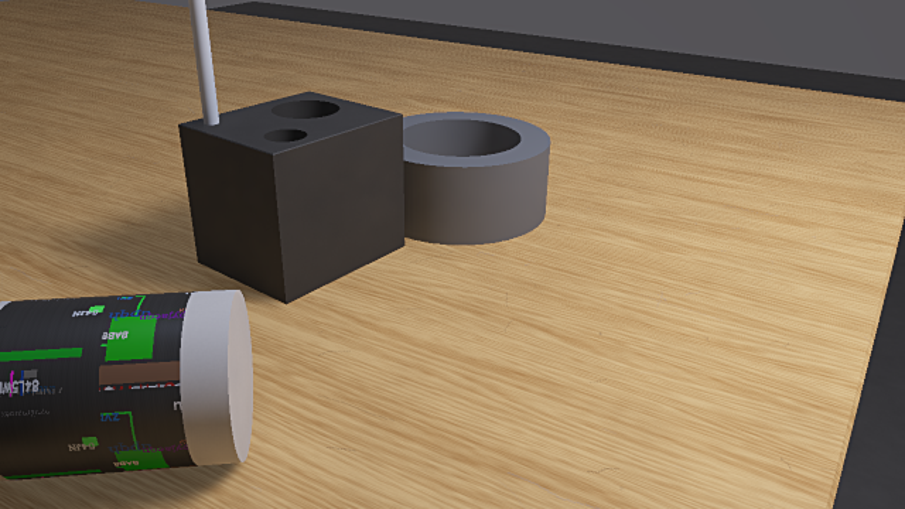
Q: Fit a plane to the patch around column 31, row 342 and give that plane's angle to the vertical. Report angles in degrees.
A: Approximately 62 deg.
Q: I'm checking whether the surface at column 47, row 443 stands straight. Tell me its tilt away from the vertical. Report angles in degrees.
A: Approximately 2 deg.
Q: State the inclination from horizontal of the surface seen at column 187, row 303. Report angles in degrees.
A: Approximately 2 deg.
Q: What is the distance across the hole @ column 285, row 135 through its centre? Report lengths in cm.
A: Approximately 2.1 cm.
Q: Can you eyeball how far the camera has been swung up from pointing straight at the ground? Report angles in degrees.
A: Approximately 64 deg.
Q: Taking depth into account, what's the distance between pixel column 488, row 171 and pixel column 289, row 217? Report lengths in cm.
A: Approximately 12.0 cm.
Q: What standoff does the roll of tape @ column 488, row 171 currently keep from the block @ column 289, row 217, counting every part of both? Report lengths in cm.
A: Approximately 0.9 cm.
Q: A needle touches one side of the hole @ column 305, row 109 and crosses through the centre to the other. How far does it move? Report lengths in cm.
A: Approximately 3.7 cm.
